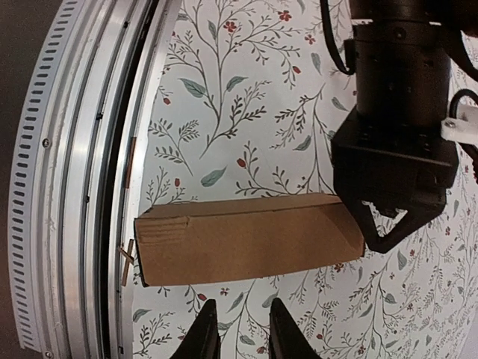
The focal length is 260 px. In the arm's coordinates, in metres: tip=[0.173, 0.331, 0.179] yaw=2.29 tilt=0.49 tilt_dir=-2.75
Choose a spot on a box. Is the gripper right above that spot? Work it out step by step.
Box: at (225, 241)
Where the gripper would land: (223, 258)
Gap right in the picture ≈ 0.002 m
Gap up in the picture ≈ 0.013 m
Picture right, in the arm's axes = (cos(yaw), sin(yaw)) = (cos(2.29), sin(2.29)) = (-0.659, 0.752)
Picture up, in the arm's axes = (-sin(yaw), cos(yaw)) = (-0.752, -0.659)
Move = gap right × picture right + gap up × picture up = 0.002 × (-0.659, 0.752) + 0.013 × (-0.752, -0.659) = (-0.011, -0.007) m
Target = tip + move = (0.173, 0.331) + (-0.011, -0.007) = (0.162, 0.324) m
Distance to move = √((-0.011)² + (-0.007)²) = 0.013 m
Lined up (within 0.02 m)? 0.013 < 0.02, so yes
